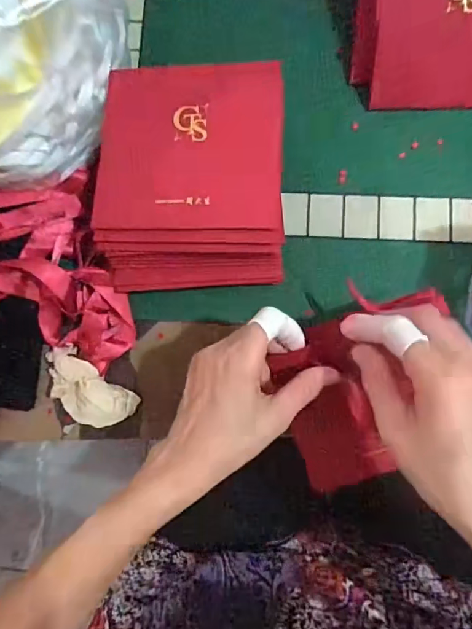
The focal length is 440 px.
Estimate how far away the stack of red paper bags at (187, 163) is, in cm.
36.8
